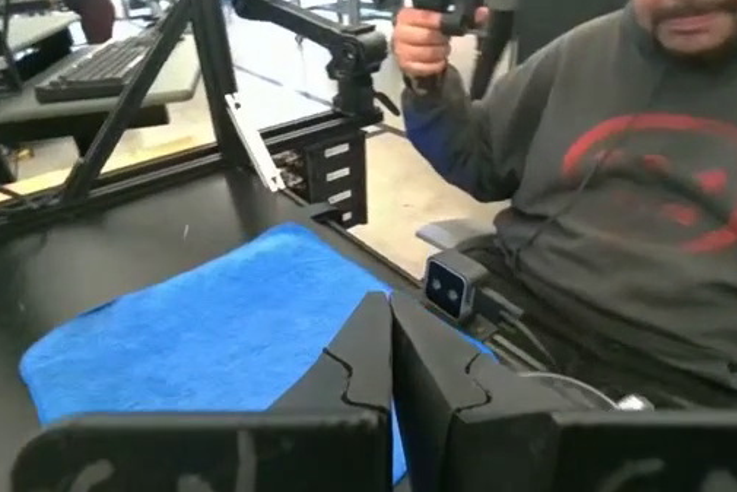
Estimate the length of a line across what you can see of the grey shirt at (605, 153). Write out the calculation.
Actual span ≈ 46.0 cm
Endpoints: (605, 16), (605, 335)
Span in pixels = 335 - 16 = 319 px
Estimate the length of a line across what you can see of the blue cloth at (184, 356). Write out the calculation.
Actual span ≈ 27.5 cm
Endpoints: (41, 421), (368, 273)
Span in pixels = sqrt((368 - 41)^2 + (421 - 273)^2) = 359 px
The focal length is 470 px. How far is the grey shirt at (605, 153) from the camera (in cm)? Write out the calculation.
Depth = focal length * actual span / span in pixels = 470 * 46.0 / 319 = 67.8 cm
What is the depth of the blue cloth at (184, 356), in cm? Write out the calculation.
Depth = focal length * actual span / span in pixels = 470 * 27.5 / 359 = 36.0 cm
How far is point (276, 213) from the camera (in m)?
0.55
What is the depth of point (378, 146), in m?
2.58
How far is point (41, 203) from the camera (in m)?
0.56
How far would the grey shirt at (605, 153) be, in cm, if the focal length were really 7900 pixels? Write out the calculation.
Depth = focal length * actual span / span in pixels = 7900 * 46.0 / 319 = 1139.2 cm
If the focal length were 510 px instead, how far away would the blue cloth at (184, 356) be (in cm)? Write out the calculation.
Depth = focal length * actual span / span in pixels = 510 * 27.5 / 359 = 39.1 cm
